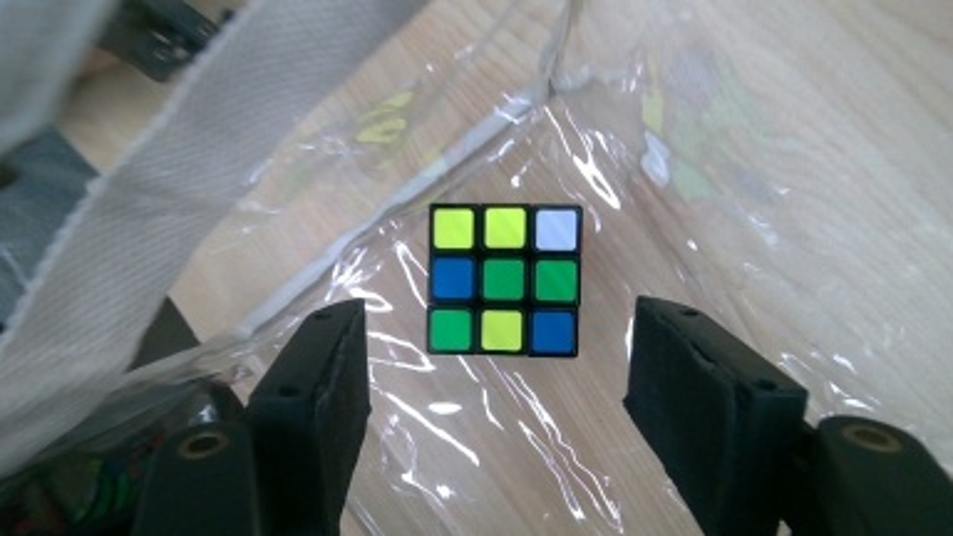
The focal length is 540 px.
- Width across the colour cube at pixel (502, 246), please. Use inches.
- 2.1 inches
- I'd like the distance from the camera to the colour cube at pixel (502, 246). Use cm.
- 19.8 centimetres
